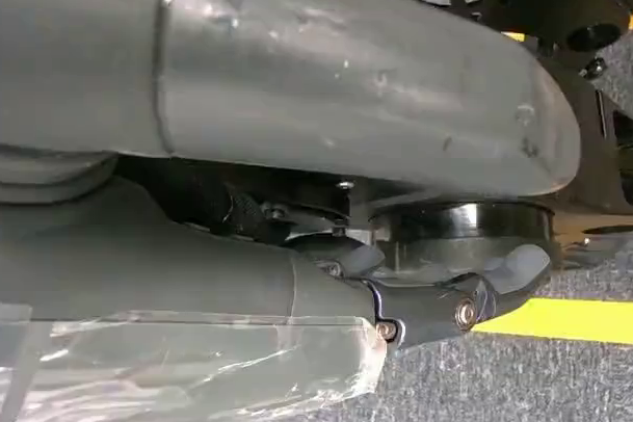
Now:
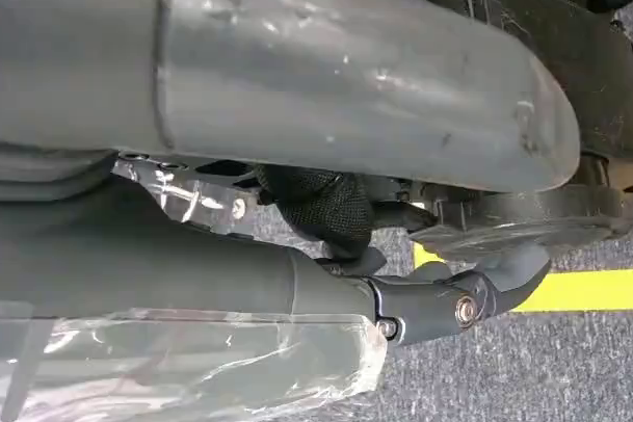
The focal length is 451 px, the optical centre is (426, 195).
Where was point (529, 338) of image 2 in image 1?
[493, 359]
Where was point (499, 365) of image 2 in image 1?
[461, 383]
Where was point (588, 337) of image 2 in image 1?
[551, 364]
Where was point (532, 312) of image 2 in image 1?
[498, 334]
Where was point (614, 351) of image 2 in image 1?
[575, 381]
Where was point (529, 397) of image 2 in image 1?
[487, 418]
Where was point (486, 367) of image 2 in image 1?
[448, 383]
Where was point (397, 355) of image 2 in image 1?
hidden
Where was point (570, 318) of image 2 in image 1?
[534, 344]
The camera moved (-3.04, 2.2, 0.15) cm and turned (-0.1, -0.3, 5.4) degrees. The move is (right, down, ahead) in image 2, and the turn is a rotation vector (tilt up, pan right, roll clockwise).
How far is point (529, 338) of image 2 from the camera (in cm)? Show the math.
Same point in image 1: (493, 359)
Lens distortion: small
Without the rotation = (493, 359) rotated by (0.1, 0.3, -5.4) degrees = (510, 351)
Parallax in x = 510 - 529 = -19 px
Pixels from centre = 510 - 426 = 84 px
Depth = (focal length * move right - pixels from centre * move ahead) / parallax = (451 * (-3.04) - 84 * 0.15) / (-19) = (-1371.04 - 12.6) / (-19) = -1383.64 / (-19) = 72.8 cm
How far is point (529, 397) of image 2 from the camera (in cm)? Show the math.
Same point in image 1: (487, 418)
Lens distortion: small
Without the rotation = (487, 418) rotated by (0.1, 0.3, -5.4) degrees = (510, 410)
Parallax in x = 510 - 529 = -19 px
Pixels from centre = 510 - 426 = 84 px
Depth = (focal length * move right - pixels from centre * move ahead) / parallax = (451 * (-3.04) - 84 * 0.15) / (-19) = (-1371.04 - 12.6) / (-19) = -1383.64 / (-19) = 72.8 cm
